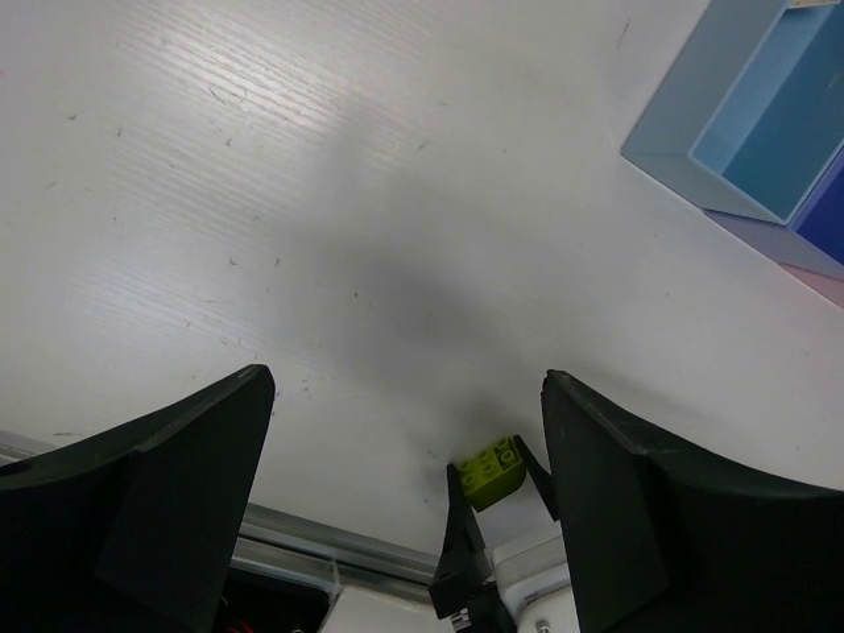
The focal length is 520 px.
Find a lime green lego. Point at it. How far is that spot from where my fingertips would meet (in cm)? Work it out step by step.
Where the fingertips would meet: at (400, 379), depth ≈ 14.9 cm
Lime green lego: at (493, 474), depth ≈ 35.3 cm
Forward = object depth - fingertip depth = 35.3 - 14.9 = 20.4 cm
Right of the fingertips ≈ 5.5 cm
Down from the fingertips ≈ 8.8 cm
Straight-line distance = √(forward² + right² + down²) = √(20.4² + 5.5² + 8.8²) = 22.9 cm
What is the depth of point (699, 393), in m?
0.389
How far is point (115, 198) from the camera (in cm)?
28.9
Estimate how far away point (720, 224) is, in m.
0.345
